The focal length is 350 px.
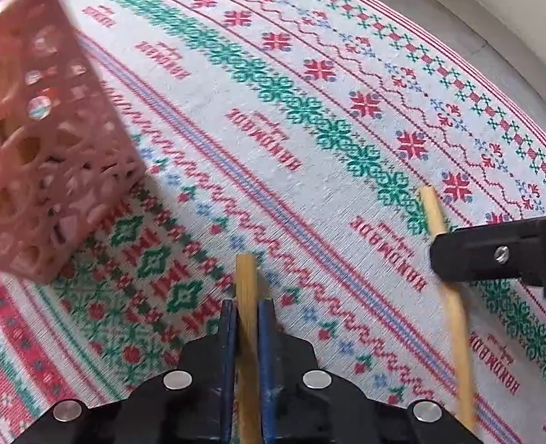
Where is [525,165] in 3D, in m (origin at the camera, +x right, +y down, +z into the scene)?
(0.113, -0.025, 0.128)

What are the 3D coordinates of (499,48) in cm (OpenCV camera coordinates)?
(44.0, -33.2, 51.9)

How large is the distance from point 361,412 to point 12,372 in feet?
0.37

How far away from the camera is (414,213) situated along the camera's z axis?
0.12m

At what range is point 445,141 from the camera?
129 millimetres

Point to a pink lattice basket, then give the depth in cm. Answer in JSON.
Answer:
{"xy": [3, 154], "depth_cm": 5.8}

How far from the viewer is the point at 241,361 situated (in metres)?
0.10

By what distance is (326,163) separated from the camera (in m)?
0.12

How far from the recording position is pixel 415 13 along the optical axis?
53.9 cm

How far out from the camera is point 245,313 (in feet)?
0.34

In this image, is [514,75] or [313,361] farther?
[514,75]

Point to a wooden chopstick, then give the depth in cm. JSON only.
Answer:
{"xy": [246, 275], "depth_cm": 10.5}

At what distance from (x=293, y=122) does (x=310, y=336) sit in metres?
0.07

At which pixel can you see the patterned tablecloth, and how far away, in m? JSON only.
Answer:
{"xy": [308, 108], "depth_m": 0.130}

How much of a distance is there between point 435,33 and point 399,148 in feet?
1.84

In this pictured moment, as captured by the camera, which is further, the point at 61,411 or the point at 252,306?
the point at 252,306

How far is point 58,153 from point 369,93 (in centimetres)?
11.5

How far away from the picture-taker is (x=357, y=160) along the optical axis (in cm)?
12.3

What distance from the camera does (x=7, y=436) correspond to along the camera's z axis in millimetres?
82
